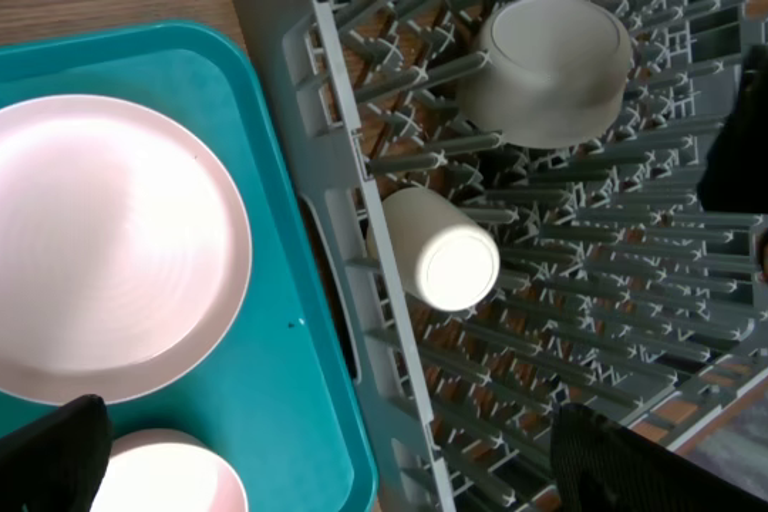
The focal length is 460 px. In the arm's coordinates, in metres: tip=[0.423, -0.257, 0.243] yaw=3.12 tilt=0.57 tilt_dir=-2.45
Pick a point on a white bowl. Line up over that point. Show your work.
White bowl: at (77, 243)
Spot straight below the gripper: (175, 275)
Error right in the picture ≈ -0.058 m
Error up in the picture ≈ 0.022 m
Picture right, in the arm's axes = (cos(yaw), sin(yaw)) = (cos(3.12), sin(3.12)) = (-1.000, 0.022)
Picture up, in the arm's axes = (-sin(yaw), cos(yaw)) = (-0.022, -1.000)
Move = error right * picture right + error up * picture up = -0.058 * (-1.000, 0.022) + 0.022 * (-0.022, -1.000) = (0.058, -0.023) m
Goal = tip + move = (0.423, -0.257) + (0.058, -0.023) = (0.481, -0.280) m
Distance to move = sqrt(0.058^2 + (-0.023)^2) = 0.062 m
Lined up to begin with (within 0.02 m)? 0.062 >= 0.02, so no
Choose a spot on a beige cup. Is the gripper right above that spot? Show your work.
Beige cup: at (447, 251)
Spot straight below the gripper: (175, 275)
Error right in the picture ≈ 0.144 m
Error up in the picture ≈ 0.020 m
Picture right, in the arm's axes = (cos(yaw), sin(yaw)) = (cos(3.12), sin(3.12)) = (-1.000, 0.022)
Picture up, in the arm's axes = (-sin(yaw), cos(yaw)) = (-0.022, -1.000)
Move = error right * picture right + error up * picture up = 0.144 * (-1.000, 0.022) + 0.020 * (-0.022, -1.000) = (-0.144, -0.017) m
Goal = tip + move = (0.423, -0.257) + (-0.144, -0.017) = (0.279, -0.274) m
Distance to move = sqrt((-0.144)^2 + (-0.017)^2) = 0.145 m
Lined up (within 0.02 m)? 0.145 >= 0.02, so no
